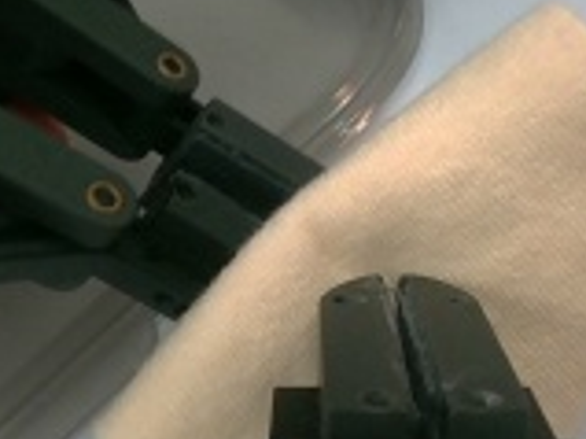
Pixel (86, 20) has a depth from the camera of 128 mm.
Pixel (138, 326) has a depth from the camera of 169 mm.
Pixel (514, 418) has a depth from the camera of 66 mm.
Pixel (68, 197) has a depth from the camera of 104 mm.
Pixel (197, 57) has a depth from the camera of 201 mm.
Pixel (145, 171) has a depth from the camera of 187 mm.
